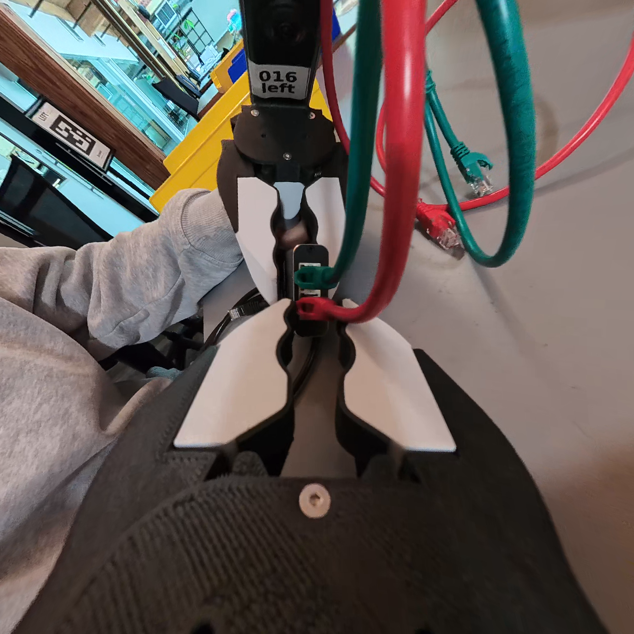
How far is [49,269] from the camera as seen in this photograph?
13.31 inches

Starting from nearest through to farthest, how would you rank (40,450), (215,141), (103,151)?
1. (40,450)
2. (215,141)
3. (103,151)

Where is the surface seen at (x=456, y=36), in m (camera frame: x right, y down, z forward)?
(0.167, -0.336, 0.319)

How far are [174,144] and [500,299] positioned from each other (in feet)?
20.787

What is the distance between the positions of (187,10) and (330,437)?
718.6 cm

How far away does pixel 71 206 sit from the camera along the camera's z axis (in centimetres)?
107.1

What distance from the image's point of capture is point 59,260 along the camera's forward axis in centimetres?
34.6

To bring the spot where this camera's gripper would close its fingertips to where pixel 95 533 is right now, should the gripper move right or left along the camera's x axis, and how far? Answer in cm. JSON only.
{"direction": "left", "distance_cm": 4.0}

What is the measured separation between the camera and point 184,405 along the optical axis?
0.240 ft

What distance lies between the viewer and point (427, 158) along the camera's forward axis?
0.239 metres

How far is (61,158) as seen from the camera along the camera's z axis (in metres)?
3.939

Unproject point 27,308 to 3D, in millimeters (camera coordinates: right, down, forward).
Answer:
(-343, -10, 315)

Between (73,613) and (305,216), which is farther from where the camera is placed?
(305,216)

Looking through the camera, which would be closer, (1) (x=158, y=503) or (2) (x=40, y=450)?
(1) (x=158, y=503)

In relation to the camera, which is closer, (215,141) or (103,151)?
(215,141)

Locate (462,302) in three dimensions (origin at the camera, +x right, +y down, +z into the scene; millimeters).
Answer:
(86, -9, 157)

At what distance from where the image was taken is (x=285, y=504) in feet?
0.164

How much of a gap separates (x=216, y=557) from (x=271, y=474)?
14.3 centimetres

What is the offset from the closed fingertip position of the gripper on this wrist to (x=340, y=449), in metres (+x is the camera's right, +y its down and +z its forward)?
(0.014, 0.084, 0.010)

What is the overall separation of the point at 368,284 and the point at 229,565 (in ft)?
0.606

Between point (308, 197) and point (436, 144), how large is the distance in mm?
97

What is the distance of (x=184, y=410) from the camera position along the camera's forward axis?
0.235 ft

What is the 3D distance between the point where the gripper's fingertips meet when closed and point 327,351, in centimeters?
6.1

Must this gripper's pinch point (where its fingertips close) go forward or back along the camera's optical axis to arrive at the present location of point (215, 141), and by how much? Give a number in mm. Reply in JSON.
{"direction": "forward", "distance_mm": 203}

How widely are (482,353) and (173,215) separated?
1.042ft

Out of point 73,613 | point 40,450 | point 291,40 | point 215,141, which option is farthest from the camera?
point 215,141

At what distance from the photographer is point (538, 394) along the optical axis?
118mm
